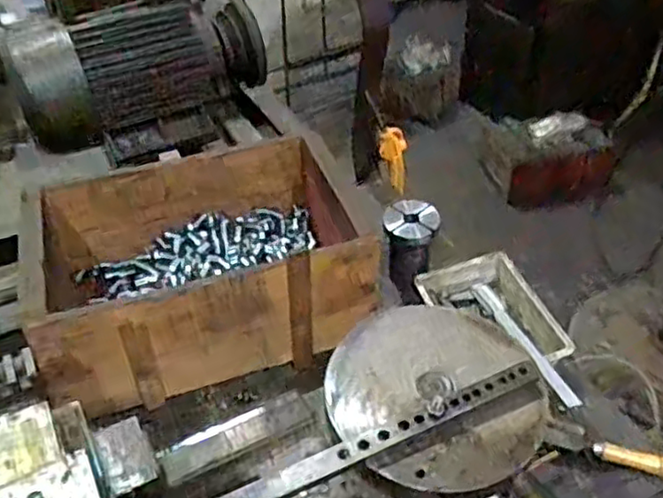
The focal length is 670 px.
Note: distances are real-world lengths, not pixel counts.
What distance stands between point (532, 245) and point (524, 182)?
220mm

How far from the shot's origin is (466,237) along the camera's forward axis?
8.093ft

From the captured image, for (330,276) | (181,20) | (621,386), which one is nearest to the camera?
(330,276)

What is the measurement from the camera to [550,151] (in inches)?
85.34

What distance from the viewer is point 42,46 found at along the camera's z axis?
891 mm

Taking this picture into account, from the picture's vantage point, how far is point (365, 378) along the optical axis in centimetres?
58.8

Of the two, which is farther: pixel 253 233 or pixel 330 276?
pixel 253 233

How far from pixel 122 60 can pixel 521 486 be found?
76.5 cm

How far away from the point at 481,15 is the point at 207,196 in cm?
184.5

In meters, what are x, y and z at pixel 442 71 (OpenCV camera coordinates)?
(0.402, -0.644, 2.429)

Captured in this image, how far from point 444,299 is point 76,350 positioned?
424 millimetres

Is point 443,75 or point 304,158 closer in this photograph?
point 304,158

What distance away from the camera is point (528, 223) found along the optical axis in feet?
7.439

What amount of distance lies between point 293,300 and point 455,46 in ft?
7.023

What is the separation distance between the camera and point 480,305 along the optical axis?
2.656ft

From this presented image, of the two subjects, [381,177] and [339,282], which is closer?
[339,282]

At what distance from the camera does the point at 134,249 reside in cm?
86.6

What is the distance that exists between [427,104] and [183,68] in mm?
1621

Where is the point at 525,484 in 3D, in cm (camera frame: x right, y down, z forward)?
(15.1, 18.3, 51.9)

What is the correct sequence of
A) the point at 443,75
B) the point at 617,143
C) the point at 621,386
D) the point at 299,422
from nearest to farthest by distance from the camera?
the point at 299,422 < the point at 621,386 < the point at 617,143 < the point at 443,75

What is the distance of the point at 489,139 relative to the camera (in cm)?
230.4

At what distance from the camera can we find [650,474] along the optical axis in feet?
2.155

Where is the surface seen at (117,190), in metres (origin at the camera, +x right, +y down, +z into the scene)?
(-0.263, -0.072, 0.837)
